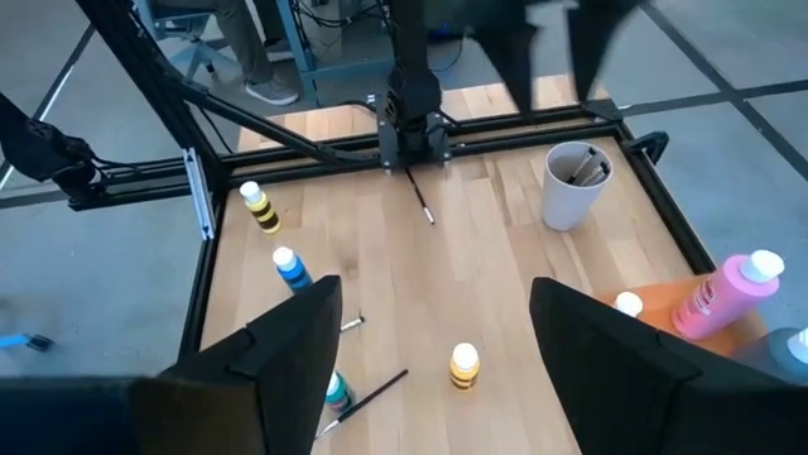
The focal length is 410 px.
Input: Would it be wrong to call the cup the smaller one compared with the white cap at x=764, y=266?
Output: yes
Input: If a sideways scanning beam hits the white cap at x=764, y=266 after the cup, is it travelling toward the left or right?
Output: right
Input: Splitting the image with a vertical line between the white cap at x=764, y=266 and the cup, is the cup in the right or left part?
Output: left
Input: Would the cup slide through a gap that the white cap at x=764, y=266 only barely fits through?
Output: no
